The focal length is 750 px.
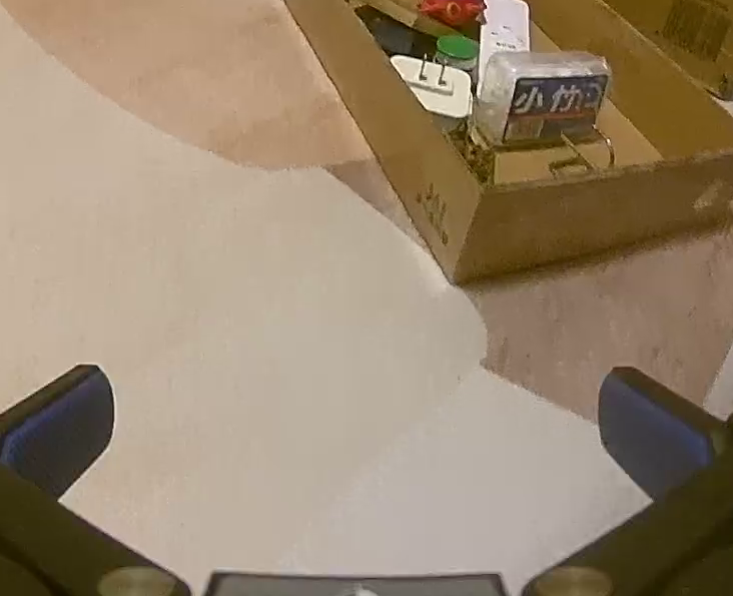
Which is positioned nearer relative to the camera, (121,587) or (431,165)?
(121,587)

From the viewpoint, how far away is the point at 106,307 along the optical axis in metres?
0.34

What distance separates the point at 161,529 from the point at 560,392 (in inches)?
7.55

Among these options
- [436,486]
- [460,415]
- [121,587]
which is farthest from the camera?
[460,415]

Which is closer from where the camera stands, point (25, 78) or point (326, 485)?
point (326, 485)

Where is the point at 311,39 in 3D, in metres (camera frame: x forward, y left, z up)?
(0.513, 0.039, 0.185)

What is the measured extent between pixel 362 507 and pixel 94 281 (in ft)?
0.55

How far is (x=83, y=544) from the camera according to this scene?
70mm

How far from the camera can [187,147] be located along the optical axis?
16.78 inches

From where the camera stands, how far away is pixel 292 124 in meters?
0.46

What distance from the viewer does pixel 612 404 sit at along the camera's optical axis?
5.23 inches

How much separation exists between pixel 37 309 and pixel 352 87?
0.786ft

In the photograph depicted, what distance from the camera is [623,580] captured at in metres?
0.07

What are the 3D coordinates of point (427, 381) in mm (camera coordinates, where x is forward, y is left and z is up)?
(346, -28, -39)

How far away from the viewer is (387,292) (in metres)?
0.38

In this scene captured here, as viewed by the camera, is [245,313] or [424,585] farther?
[245,313]

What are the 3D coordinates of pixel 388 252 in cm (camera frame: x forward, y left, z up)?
(39.8, -1.1, 2.4)

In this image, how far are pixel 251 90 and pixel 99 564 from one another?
0.44m

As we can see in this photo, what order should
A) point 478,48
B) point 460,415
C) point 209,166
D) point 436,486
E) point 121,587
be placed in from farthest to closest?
point 478,48
point 209,166
point 460,415
point 436,486
point 121,587

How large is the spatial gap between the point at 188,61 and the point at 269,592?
1.559 feet

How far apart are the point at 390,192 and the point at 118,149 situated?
16.2 cm

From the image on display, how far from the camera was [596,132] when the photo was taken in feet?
1.65

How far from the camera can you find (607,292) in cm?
40.2
